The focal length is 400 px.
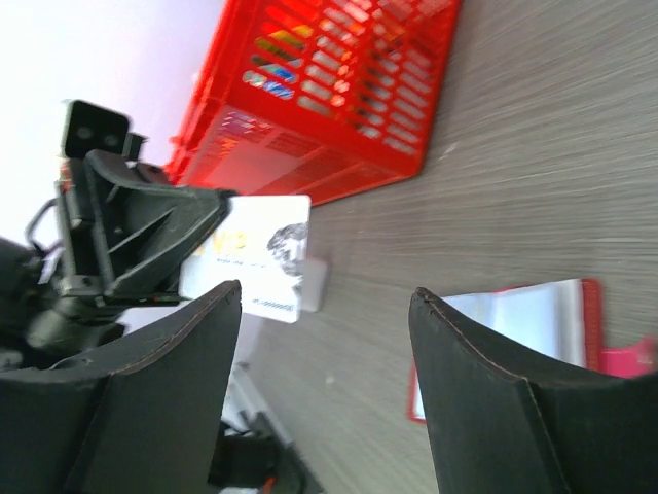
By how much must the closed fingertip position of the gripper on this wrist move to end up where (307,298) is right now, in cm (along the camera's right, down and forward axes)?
(-2.8, 5.4, 40.3)

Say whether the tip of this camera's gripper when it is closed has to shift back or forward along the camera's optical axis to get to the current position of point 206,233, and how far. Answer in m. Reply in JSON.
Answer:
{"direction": "forward", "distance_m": 0.054}

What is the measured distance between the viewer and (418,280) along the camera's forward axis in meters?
0.385

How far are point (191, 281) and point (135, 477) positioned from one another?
0.144 metres

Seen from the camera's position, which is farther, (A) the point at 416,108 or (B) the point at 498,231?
(A) the point at 416,108

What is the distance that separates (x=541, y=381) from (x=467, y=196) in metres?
0.319

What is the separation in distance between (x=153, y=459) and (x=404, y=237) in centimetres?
37.3

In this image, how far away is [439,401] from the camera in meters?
0.110

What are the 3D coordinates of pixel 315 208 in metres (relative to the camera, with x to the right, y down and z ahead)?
(-0.026, -0.065, 0.693)

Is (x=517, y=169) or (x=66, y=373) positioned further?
(x=517, y=169)

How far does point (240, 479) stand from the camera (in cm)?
48.7

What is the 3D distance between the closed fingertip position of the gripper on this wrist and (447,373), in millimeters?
59

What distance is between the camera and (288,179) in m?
0.529

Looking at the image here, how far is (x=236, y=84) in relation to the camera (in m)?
0.321

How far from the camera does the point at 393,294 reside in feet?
1.365

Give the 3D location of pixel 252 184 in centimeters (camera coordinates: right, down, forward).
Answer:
(-11.6, -9.1, 59.6)

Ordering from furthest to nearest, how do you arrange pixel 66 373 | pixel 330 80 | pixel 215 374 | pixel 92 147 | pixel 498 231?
pixel 330 80
pixel 498 231
pixel 92 147
pixel 215 374
pixel 66 373

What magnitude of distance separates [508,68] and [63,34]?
0.708 meters

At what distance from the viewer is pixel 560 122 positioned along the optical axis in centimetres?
29.4

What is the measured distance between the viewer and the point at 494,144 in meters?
0.351

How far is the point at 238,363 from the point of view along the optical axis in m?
0.825

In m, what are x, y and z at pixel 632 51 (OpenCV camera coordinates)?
(0.198, -0.127, 0.261)

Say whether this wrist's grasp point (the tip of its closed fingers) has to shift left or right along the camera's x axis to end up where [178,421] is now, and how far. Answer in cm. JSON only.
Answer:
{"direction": "left", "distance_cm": 3.2}

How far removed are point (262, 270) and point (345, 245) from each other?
37.1cm

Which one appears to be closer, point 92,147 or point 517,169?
point 92,147

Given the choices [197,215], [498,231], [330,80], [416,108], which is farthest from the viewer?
[416,108]

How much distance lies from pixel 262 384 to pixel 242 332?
0.188m
